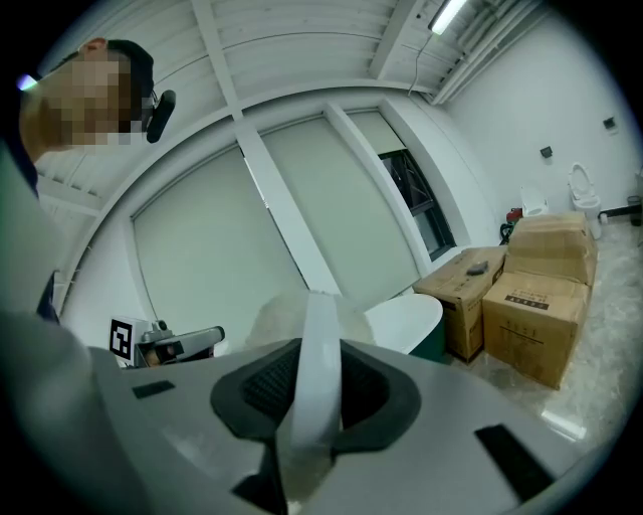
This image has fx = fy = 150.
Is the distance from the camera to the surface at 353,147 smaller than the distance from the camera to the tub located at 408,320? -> No.
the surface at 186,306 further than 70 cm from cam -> Yes.
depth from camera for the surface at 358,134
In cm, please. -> Around 117.8 cm.
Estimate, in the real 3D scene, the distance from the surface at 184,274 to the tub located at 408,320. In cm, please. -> Around 181.9 cm.
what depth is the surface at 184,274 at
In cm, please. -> Around 110.7 cm.
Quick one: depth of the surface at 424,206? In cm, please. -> Around 155.4 cm.
